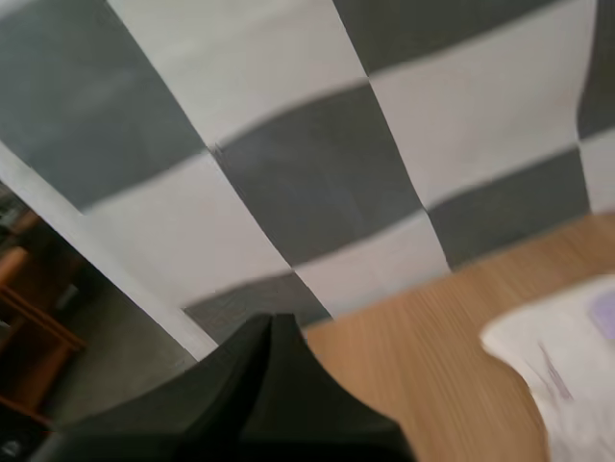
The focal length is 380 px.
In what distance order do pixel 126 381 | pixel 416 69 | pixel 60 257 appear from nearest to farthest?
1. pixel 416 69
2. pixel 126 381
3. pixel 60 257

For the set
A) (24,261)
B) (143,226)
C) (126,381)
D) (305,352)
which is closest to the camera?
(305,352)

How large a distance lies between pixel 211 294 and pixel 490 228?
0.32 meters

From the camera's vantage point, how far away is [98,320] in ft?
7.40

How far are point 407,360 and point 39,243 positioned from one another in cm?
252.8

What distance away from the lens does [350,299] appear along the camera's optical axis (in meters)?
0.45

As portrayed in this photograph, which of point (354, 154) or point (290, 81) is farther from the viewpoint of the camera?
point (354, 154)

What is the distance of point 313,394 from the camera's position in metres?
0.07

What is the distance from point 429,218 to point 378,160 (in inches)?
3.58

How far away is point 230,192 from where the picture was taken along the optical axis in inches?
14.27

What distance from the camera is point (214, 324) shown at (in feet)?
1.54

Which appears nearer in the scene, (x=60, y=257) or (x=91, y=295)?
(x=60, y=257)

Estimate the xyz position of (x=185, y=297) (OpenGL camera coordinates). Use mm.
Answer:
(-151, -80, -440)

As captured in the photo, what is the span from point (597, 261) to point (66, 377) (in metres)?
2.36

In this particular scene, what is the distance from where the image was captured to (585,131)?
0.34 m

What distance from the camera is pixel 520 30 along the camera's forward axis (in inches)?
10.72

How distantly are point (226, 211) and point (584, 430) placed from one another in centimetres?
32.6

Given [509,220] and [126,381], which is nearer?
[509,220]

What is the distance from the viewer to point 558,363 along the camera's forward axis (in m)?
0.25

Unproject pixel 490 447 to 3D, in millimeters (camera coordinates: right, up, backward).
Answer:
(136, -167, -286)

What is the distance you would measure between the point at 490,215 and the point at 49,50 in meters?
0.42

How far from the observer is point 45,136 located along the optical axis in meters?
0.32

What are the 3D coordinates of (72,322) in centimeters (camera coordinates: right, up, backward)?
(-156.5, -60.0, -239.7)
